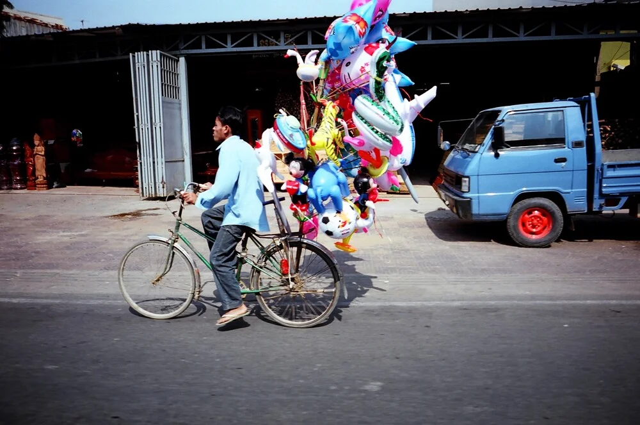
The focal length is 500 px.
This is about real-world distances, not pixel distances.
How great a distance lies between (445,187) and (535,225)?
159 cm

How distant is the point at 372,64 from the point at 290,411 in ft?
9.22

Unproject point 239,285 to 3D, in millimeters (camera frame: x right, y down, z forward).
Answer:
(-725, 654, 4438)

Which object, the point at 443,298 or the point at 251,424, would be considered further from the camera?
the point at 443,298

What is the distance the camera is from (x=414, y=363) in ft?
12.5

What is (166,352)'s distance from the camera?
402 centimetres

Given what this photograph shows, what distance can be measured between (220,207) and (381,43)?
2.10 m

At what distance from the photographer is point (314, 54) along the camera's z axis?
4594mm

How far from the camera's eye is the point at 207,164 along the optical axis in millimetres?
15672

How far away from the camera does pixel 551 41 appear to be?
1172cm

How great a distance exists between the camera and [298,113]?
52.9 feet

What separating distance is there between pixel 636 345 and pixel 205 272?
4767 millimetres

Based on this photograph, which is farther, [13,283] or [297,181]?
[13,283]

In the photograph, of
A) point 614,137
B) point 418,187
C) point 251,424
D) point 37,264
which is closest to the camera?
point 251,424

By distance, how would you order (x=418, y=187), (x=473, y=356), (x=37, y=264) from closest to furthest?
(x=473, y=356), (x=37, y=264), (x=418, y=187)

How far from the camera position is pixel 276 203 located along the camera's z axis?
4.51 metres

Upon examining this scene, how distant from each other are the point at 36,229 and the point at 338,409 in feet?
26.7

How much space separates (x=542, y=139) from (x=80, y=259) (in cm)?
695

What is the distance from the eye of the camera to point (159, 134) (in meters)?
12.2

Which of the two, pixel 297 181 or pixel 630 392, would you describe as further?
pixel 297 181

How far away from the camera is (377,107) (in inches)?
163

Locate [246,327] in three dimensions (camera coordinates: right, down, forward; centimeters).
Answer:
(-67, 106, 455)

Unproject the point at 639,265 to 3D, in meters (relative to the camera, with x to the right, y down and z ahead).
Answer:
(4.15, 0.69, 6.45)
